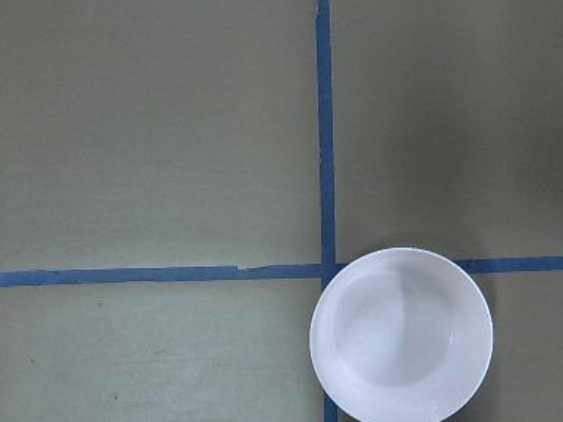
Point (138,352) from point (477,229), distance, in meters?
~0.256 m
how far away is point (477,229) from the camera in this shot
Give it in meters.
~0.476 m
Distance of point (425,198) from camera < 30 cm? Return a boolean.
false
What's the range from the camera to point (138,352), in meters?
~0.486 m
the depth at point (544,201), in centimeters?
~47.4 cm
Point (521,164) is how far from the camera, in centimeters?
~47.4 cm
